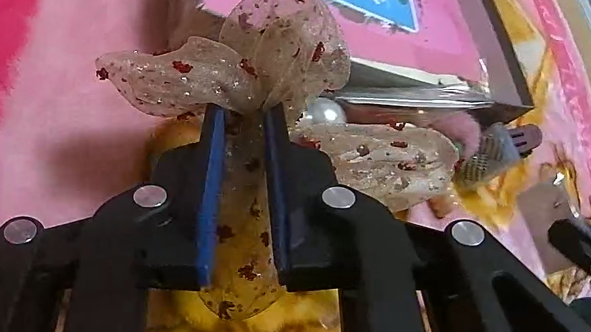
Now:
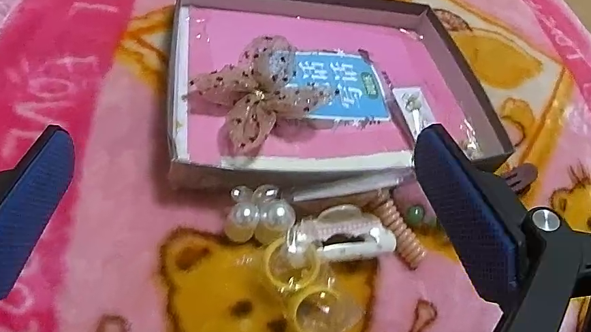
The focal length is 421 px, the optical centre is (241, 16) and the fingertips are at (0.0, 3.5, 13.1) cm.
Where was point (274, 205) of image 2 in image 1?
[322, 101]
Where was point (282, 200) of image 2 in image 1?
[327, 94]
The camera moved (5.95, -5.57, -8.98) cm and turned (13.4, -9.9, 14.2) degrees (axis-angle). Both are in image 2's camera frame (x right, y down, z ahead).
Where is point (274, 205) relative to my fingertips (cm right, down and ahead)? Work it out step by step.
Same point in image 1: (322, 101)
Lens distortion: large, but it has little effect on this depth
With the camera's turn undone = (322, 101) rotated by (-13.4, 9.9, -14.2) degrees = (444, 182)
Shift in x = 444 - 274 = 170 px
Pixels from centre = 444 - 241 = 203 px
Depth = (focal length * move right - pixels from centre * move ahead) / shift = (421 * 5.95 - 203 * (-8.98)) / 170 = (2504.95 - (-1822.94)) / 170 = 4327.89 / 170 = 25.5 cm
Right of the camera ~ 2.1 cm
Down from the camera ~ 12.3 cm
From the fingertips = (right, down, depth) - fingertips = (2.1, 12.3, 25.5) - (0.0, 3.5, 13.1) = (2.1, 8.8, 12.4) cm
Would the fingertips close on that exact spot? no
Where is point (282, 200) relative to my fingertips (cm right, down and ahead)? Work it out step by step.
Same point in image 1: (327, 94)
Lens distortion: large, but it has little effect on this depth
With the camera's turn undone = (327, 94) rotated by (-13.4, 9.9, -14.2) degrees = (448, 172)
Shift in x = 448 - 282 = 166 px
Pixels from centre = 448 - 241 = 207 px
Depth = (focal length * move right - pixels from centre * move ahead) / shift = (421 * 5.95 - 207 * (-8.98)) / 166 = (2504.95 - (-1858.86)) / 166 = 4363.81 / 166 = 26.3 cm
Right of the camera ~ 2.8 cm
Down from the camera ~ 12.4 cm
From the fingertips = (right, down, depth) - fingertips = (2.8, 12.4, 26.3) - (0.0, 3.5, 13.1) = (2.8, 8.9, 13.2) cm
Would the fingertips close on that exact spot? no
